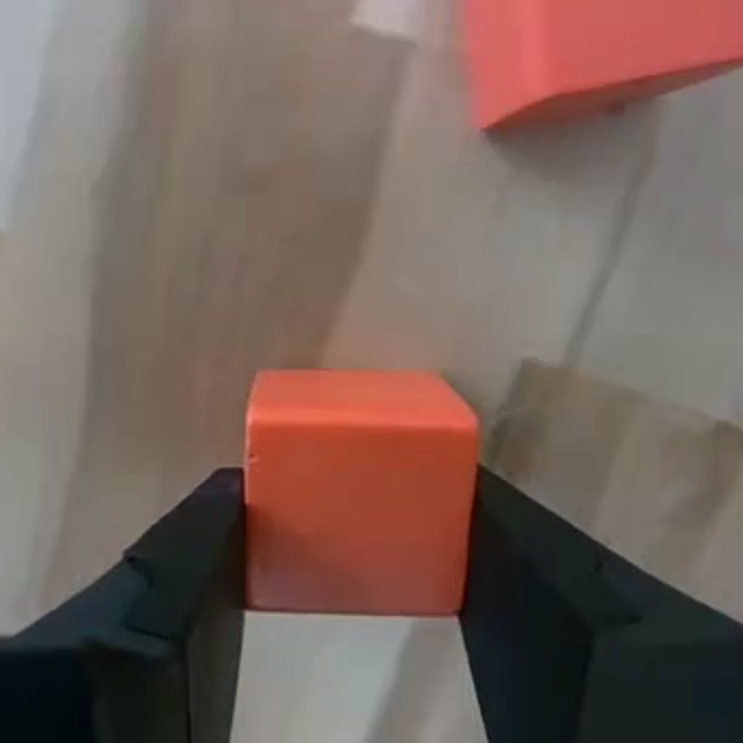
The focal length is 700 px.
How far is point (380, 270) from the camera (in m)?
0.114
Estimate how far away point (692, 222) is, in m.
0.110
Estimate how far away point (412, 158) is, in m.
0.109
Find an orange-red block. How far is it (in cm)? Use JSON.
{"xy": [358, 433], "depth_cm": 9.2}
